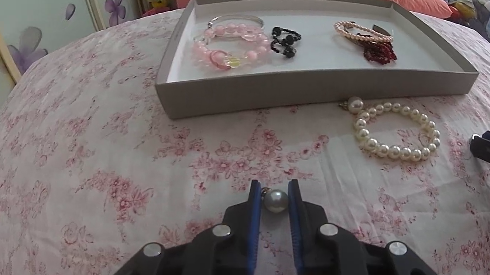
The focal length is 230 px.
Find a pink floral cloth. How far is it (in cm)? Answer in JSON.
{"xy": [87, 171], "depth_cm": 12.8}
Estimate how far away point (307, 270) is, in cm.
6.4
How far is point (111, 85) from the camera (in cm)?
19.1
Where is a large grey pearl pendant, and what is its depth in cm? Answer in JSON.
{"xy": [274, 198], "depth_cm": 11.7}
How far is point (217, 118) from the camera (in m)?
0.164
